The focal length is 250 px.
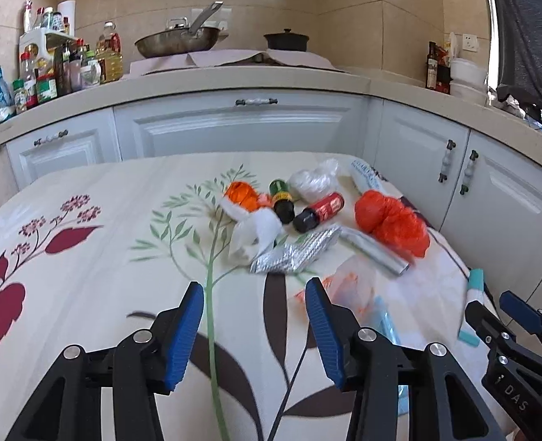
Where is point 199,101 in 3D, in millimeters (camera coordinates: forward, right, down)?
(588, -182, -313)

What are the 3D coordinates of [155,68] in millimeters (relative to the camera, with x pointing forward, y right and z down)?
(598, -337, -459)

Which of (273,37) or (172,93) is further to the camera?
(273,37)

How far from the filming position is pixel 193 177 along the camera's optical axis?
1.224 feet

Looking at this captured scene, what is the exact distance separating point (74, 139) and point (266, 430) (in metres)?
0.731

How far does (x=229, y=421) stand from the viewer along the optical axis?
4.12 inches

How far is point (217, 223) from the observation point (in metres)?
0.268

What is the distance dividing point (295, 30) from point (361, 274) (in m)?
1.317

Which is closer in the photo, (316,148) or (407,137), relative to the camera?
(407,137)

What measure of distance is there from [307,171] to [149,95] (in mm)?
474

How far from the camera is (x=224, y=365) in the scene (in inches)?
5.34

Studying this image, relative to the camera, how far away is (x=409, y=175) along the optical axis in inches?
26.74

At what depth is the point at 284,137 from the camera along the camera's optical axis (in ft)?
2.403

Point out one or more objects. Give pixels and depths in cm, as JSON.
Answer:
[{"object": "green bottle", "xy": [281, 197], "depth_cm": 27.8}, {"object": "floral tablecloth", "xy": [86, 276], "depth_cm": 18.4}, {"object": "orange plastic bag", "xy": [391, 222], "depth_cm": 22.3}, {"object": "red can", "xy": [320, 212], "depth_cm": 25.7}, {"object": "black pot", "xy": [285, 40], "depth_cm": 78.9}, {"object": "wok", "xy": [177, 40], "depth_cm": 61.4}]

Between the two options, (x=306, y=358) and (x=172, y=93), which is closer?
(x=306, y=358)

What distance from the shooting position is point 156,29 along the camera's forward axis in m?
0.802

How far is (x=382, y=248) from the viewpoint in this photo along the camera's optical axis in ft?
0.717

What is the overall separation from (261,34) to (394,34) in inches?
24.56
